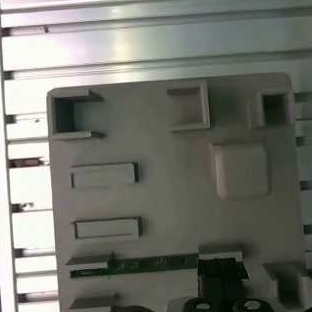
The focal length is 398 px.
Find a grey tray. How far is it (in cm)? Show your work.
Location: (166, 181)
Endpoints: (54, 207), (301, 191)
Apparent span = √((301 - 54)² + (207 - 191)²) = 248 px
Physical span ≈ 21.7 cm
Distance from the camera = focal length × physical span / apparent span = 398 × 21.7 / 248 = 34.8 cm
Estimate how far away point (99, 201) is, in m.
0.344
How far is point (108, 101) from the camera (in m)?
0.350
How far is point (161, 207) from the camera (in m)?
0.346
